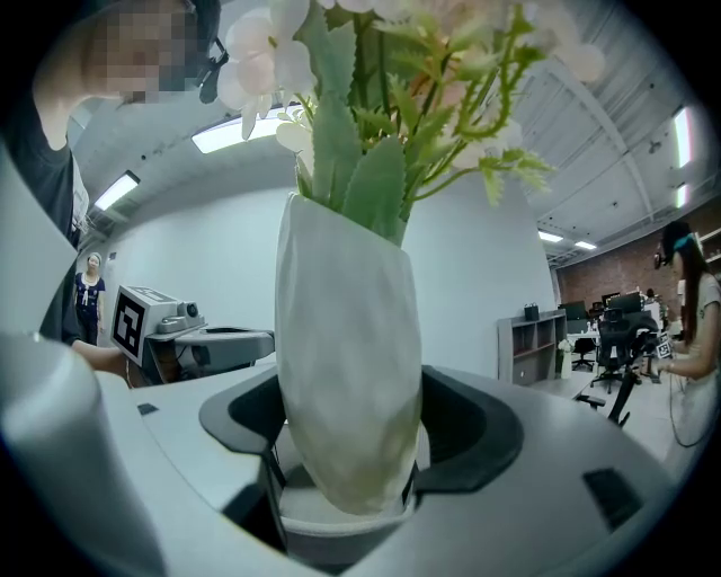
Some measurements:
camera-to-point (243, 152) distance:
1.2 m
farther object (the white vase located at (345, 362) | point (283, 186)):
Point (283, 186)
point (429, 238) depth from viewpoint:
1.3 m
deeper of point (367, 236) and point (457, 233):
Point (457, 233)
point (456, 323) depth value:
1.1 m
